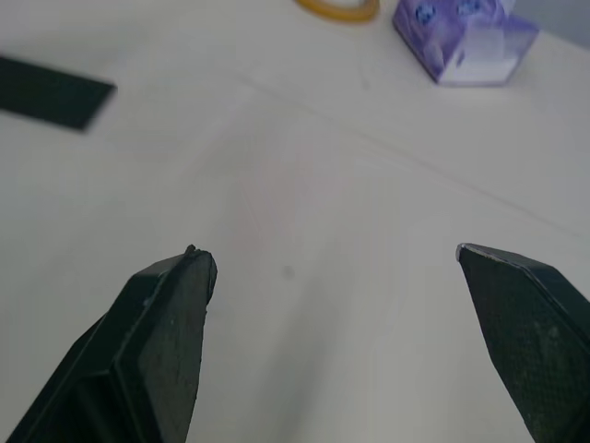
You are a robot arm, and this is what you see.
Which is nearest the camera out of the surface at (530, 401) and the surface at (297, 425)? surface at (530, 401)
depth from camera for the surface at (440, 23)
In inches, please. 14.3
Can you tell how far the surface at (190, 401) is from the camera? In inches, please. 3.0
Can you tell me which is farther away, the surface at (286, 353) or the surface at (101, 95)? surface at (101, 95)
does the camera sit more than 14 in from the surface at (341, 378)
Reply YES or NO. NO
